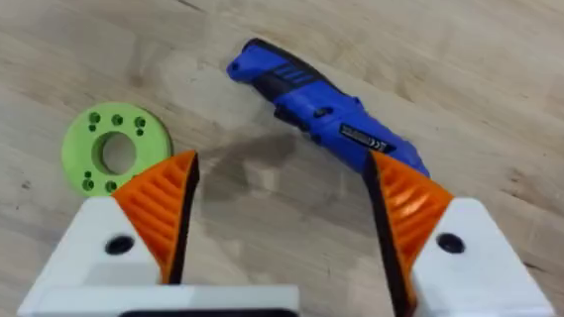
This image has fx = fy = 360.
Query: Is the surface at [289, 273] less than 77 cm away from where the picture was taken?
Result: Yes.
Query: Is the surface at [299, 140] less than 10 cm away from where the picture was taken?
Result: No.
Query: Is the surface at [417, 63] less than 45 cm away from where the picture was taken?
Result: Yes.
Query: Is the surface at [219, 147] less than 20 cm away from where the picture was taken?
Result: No.
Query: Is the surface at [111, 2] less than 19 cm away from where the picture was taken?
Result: No.
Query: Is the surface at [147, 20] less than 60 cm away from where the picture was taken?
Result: Yes.
